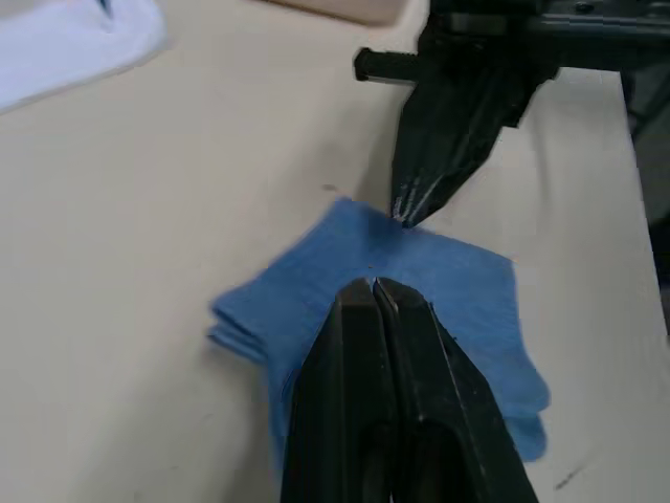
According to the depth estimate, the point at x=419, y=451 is 6 cm from the camera.
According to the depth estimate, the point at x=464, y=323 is 15 cm from the camera.
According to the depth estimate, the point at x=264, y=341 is 14 cm from the camera.
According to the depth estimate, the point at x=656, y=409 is 16 cm from the camera.
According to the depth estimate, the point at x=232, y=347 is 14 cm from the camera.
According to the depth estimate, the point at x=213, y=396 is 14 cm from the camera.
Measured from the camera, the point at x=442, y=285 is 16 cm away.
